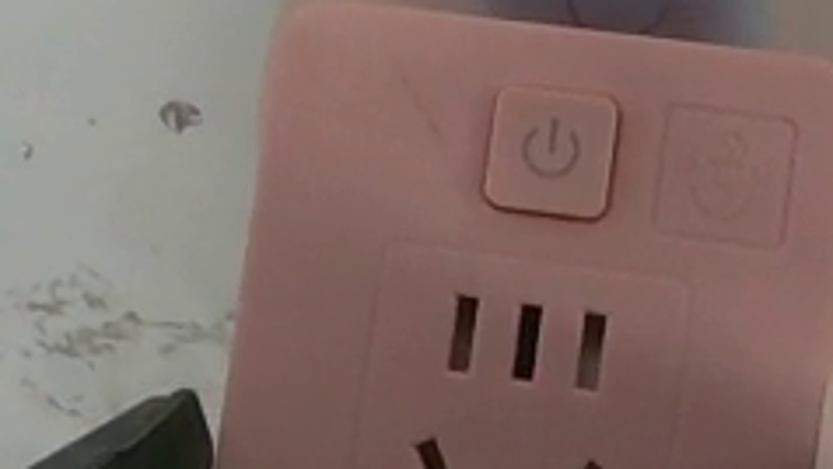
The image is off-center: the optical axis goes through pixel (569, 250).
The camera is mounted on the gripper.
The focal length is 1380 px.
[request] The camera defines the axes x right, y down, z forward. What's the position of the square button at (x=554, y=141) relative to it in cm?
[reply] (-0.1, -1.1, 13.4)
[request] In cm, what is the displacement from the camera's optical center to the pink socket? Use the axes x right, y down, z forward.
[reply] (-0.3, 0.9, 13.4)
